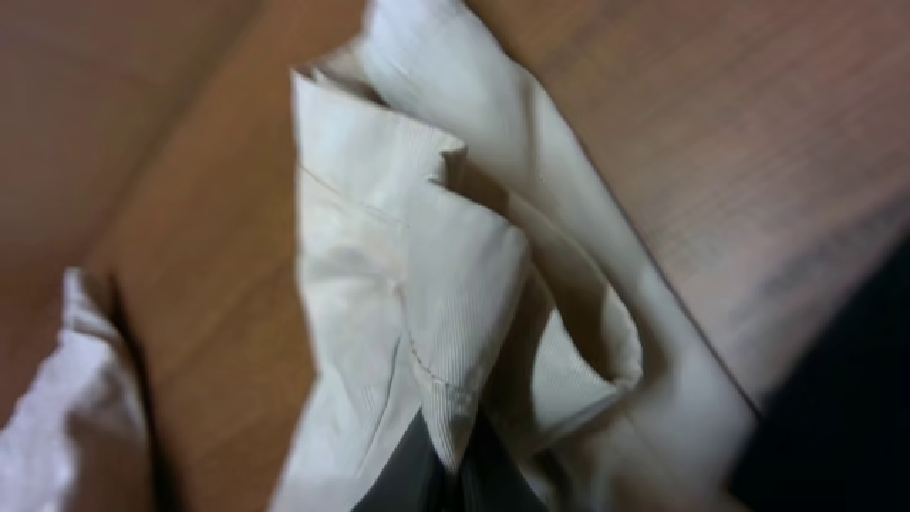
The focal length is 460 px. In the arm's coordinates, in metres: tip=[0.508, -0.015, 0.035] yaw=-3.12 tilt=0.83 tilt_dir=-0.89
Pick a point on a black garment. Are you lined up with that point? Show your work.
Black garment: at (826, 461)
Where the gripper would land if it went straight down: (535, 403)
Gap right in the picture ≈ 0.063 m
Gap up in the picture ≈ -0.006 m
Picture right, in the arm's axes = (cos(yaw), sin(yaw)) = (cos(-3.12), sin(-3.12)) = (-1.000, -0.022)
Picture up, in the arm's axes = (-sin(yaw), cos(yaw)) = (0.022, -1.000)
Move = gap right × picture right + gap up × picture up = 0.063 × (-1.000, -0.022) + (-0.006) × (0.022, -1.000) = (-0.063, 0.005) m
New position = tip + move = (0.508, -0.015) + (-0.063, 0.005) = (0.445, -0.010) m
Length of the move = √((-0.063)² + 0.005²) = 0.063 m
Lined up (within 0.02 m)? 0.063 ≥ 0.02, so no
